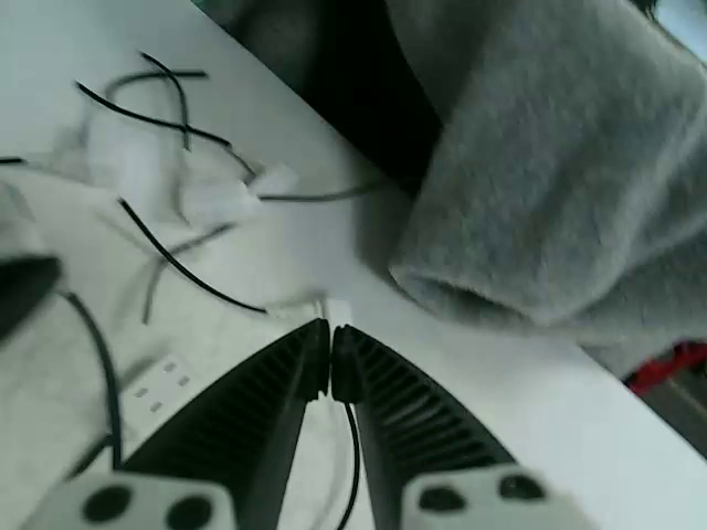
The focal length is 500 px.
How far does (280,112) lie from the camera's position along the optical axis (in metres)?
0.478

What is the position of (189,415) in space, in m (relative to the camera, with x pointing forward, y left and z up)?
(0.093, 0.029, -0.029)

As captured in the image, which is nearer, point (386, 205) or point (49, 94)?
point (49, 94)

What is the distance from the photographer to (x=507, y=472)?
3.06 inches

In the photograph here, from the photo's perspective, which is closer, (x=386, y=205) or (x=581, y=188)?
(x=581, y=188)

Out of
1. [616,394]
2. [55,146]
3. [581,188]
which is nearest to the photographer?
[581,188]

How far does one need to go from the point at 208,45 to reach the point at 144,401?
1.115 ft

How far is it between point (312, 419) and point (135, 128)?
0.872 ft

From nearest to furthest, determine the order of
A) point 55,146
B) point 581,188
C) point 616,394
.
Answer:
point 581,188 → point 55,146 → point 616,394

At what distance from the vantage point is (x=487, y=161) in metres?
0.316

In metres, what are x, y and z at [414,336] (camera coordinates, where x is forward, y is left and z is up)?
(0.408, -0.054, -0.064)

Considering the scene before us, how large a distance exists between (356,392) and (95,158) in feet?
1.129

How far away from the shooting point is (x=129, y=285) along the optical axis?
339mm

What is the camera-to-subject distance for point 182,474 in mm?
81

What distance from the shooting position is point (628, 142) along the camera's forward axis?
284mm

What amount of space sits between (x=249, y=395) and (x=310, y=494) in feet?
0.841

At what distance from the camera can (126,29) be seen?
1.488 ft

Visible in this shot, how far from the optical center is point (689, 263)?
31.5 cm

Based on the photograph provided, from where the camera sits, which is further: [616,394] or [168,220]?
[616,394]

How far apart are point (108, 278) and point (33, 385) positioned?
79 millimetres

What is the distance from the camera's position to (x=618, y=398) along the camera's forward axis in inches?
18.14

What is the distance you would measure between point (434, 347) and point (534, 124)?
0.193 metres

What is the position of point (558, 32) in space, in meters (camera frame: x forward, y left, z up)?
(0.276, -0.115, 0.123)
